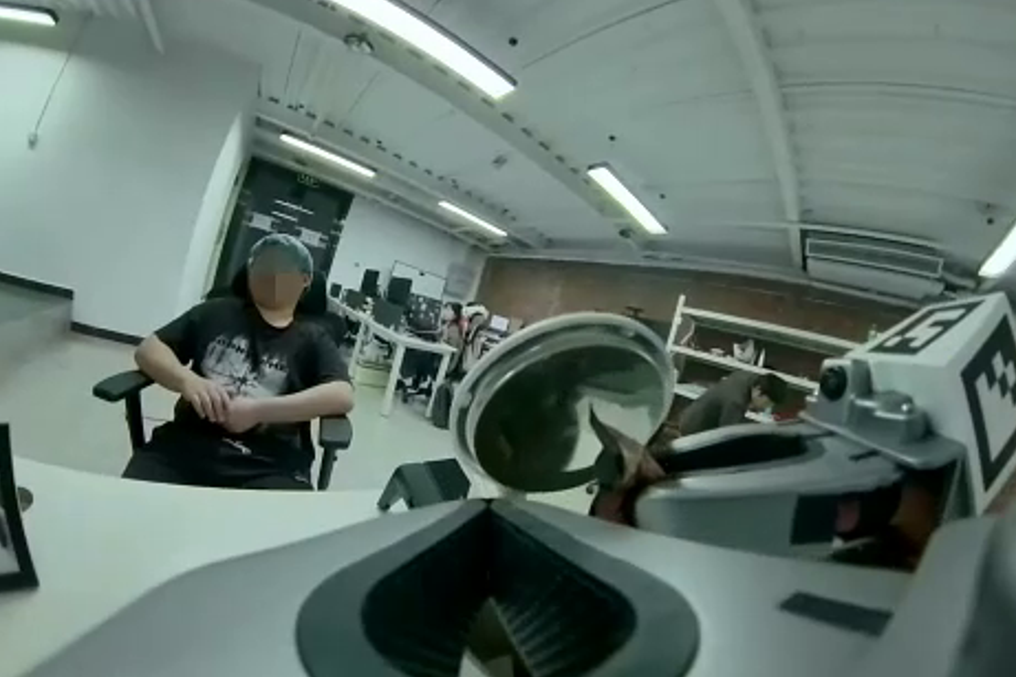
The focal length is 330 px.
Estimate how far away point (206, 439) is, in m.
0.659
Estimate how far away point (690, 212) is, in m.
3.145
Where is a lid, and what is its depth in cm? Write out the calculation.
Position in the image: (521, 426)
Opposite edges: (470, 464), (655, 336)
Span in the image = √((655 − 470)² + (464 − 336)²) = 225 px
Real span ≈ 12.1 cm
Depth = focal length × real span ÷ span in the image = 330 × 12.1 ÷ 225 = 17.7 cm
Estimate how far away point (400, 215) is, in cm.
483.7
